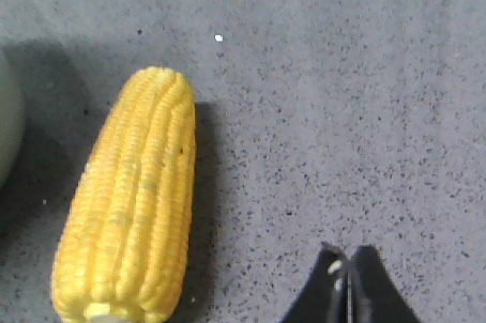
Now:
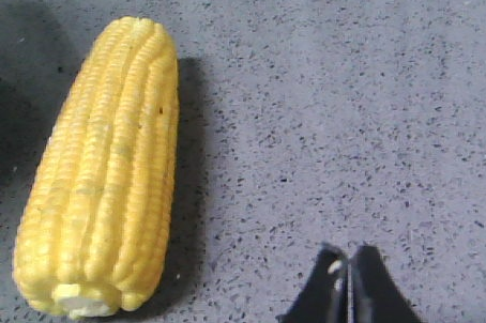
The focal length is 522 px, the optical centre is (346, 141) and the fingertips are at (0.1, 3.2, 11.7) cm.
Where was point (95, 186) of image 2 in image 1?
[125, 216]
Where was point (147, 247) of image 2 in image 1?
[169, 272]
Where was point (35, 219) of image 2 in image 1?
[73, 246]
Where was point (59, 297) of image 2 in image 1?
[91, 315]
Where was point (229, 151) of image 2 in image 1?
[240, 187]
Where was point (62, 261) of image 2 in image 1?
[96, 282]
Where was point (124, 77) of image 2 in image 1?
[150, 121]
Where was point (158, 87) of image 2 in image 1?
[179, 129]
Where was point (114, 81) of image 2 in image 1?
[141, 125]
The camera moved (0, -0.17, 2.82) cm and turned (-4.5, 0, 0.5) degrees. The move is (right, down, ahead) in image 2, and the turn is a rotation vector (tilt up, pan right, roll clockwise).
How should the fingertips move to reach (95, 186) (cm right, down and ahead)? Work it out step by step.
Match in image 1: (125, 216)
Lens distortion: small
Corrected for the turn = (125, 216) rotated by (4.5, 0, -0.5) degrees = (127, 176)
Parallax in x = 127 - 95 = 32 px
Pixels from centre = 127 - 346 = -219 px
Depth = (focal length * move right - pixels from centre * move ahead) / parallax = (522 * 0 - (-219) * 2.82) / 32 = (0 - (-617.58)) / 32 = 617.58 / 32 = 19.3 cm
Right of the camera = (x - centre x) * depth / focal length = (95 - 346) * 19.3 / 522 = -9.3 cm
Down from the camera = (y - centre y) * depth / focal length = (186 - 141) * 19.3 / 522 = 1.7 cm
From the fingertips = (right, down, depth) - fingertips = (-9.3, 1.7, 19.3) - (0.1, 3.2, 11.7) = (-9.4, -1.5, 7.6) cm
Between the fingers? no
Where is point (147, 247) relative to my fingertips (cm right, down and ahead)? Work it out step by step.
Match in image 1: (169, 272)
Lens distortion: small
Corrected for the turn = (169, 272) rotated by (4.5, 0, -0.5) degrees = (173, 231)
Parallax in x = 173 - 147 = 26 px
Pixels from centre = 173 - 346 = -173 px
Depth = (focal length * move right - pixels from centre * move ahead) / parallax = (522 * 0 - (-173) * 2.82) / 26 = (0 - (-487.86)) / 26 = 487.86 / 26 = 18.8 cm
Right of the camera = (x - centre x) * depth / focal length = (147 - 346) * 18.8 / 522 = -7.2 cm
Down from the camera = (y - centre y) * depth / focal length = (247 - 141) * 18.8 / 522 = 3.8 cm
From the fingertips = (right, down, depth) - fingertips = (-7.2, 3.8, 18.8) - (0.1, 3.2, 11.7) = (-7.3, 0.6, 7.1) cm
Between the fingers? no
